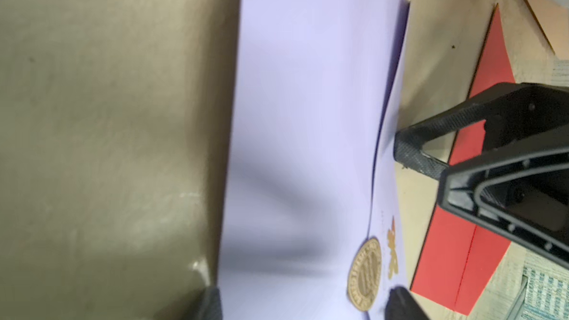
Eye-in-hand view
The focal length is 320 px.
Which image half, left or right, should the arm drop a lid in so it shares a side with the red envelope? right
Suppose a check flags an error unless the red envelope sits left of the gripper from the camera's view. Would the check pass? no
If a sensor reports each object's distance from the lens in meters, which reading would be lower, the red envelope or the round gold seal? the round gold seal
